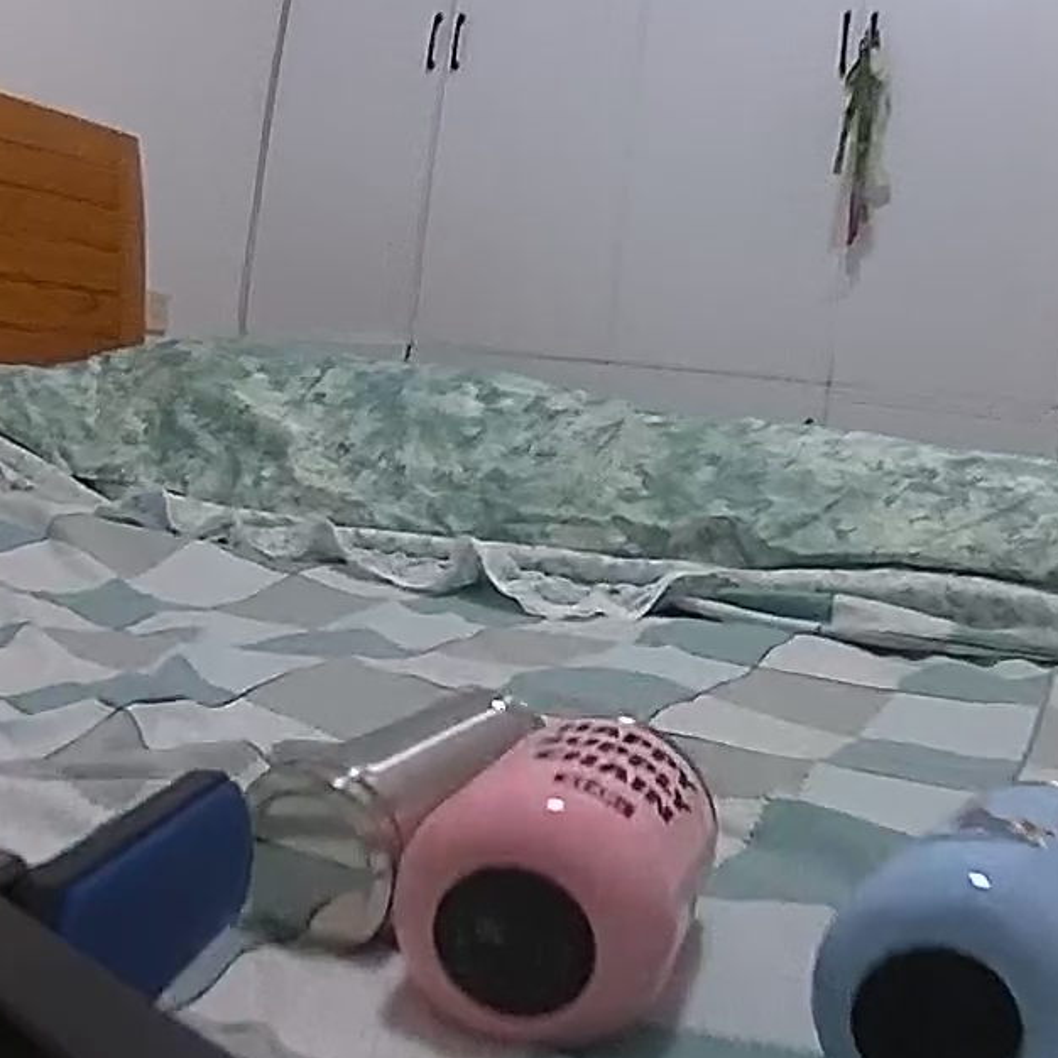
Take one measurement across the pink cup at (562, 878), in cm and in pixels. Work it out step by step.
Actual size ≈ 7.8 cm
Edges: (420, 831), (691, 921)
Size in the image = √((691 - 420)² + (921 - 831)²) = 286 px
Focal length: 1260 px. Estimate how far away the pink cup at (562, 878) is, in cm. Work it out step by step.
Depth = focal length × actual size / size in the image = 1260 × 7.8 / 286 = 34.4 cm
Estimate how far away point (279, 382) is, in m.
1.36
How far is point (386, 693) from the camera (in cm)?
68.4
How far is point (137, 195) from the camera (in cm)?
215.2
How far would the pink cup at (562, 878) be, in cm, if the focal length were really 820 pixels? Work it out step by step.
Depth = focal length × actual size / size in the image = 820 × 7.8 / 286 = 22.4 cm
